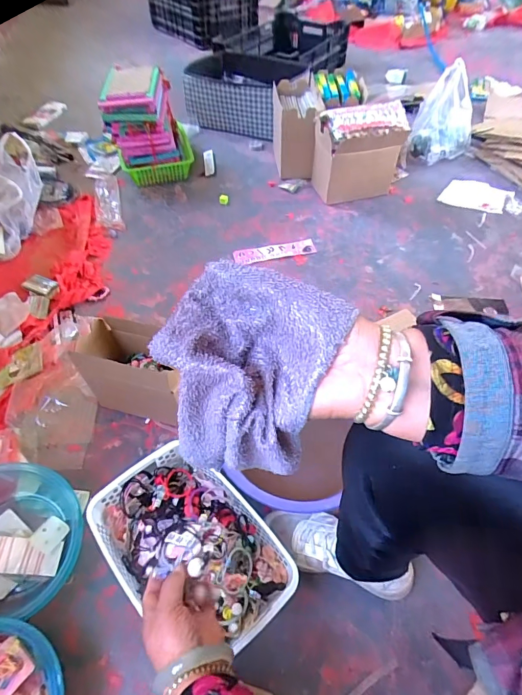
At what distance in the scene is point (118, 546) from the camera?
0.625 m

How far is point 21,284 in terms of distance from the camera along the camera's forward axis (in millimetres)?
1066

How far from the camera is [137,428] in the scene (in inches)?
31.69

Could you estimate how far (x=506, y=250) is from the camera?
1.154 meters

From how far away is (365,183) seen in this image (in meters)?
1.390

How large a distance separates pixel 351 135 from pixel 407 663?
1206 mm

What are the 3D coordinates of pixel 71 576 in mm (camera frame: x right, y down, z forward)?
(-294, 356, 623)

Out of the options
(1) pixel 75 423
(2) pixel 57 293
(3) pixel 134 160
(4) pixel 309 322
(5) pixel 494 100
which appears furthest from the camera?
(5) pixel 494 100

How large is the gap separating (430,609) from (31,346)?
0.936 m

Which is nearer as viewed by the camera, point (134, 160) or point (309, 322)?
point (309, 322)

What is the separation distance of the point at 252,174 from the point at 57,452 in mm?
1160

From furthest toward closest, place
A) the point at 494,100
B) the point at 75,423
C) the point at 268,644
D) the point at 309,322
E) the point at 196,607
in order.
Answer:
the point at 494,100, the point at 75,423, the point at 268,644, the point at 196,607, the point at 309,322

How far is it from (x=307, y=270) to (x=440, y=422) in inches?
35.86

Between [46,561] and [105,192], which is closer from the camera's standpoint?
[46,561]

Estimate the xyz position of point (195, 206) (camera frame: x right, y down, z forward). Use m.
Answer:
(-0.216, -0.467, 1.332)

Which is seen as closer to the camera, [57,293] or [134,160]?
[57,293]

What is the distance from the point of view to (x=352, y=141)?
115.8cm

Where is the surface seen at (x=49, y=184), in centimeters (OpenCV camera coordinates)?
(-72.8, -56.2, 138.3)

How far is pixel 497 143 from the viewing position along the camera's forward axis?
1461mm

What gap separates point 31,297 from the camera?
1.022 m

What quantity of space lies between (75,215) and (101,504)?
3.259 feet

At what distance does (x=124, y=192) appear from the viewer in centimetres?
138.8

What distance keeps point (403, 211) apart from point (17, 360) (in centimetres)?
116.5
